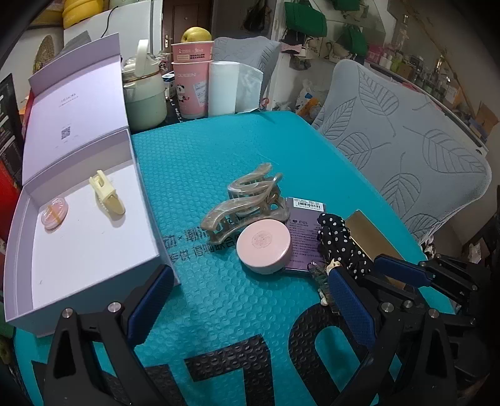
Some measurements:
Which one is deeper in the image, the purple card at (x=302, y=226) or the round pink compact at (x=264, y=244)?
The purple card.

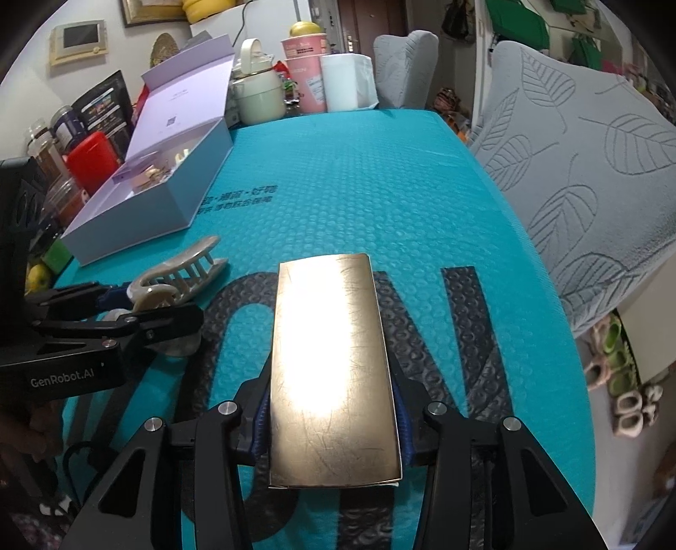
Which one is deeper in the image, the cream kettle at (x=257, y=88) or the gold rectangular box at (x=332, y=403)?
The cream kettle.

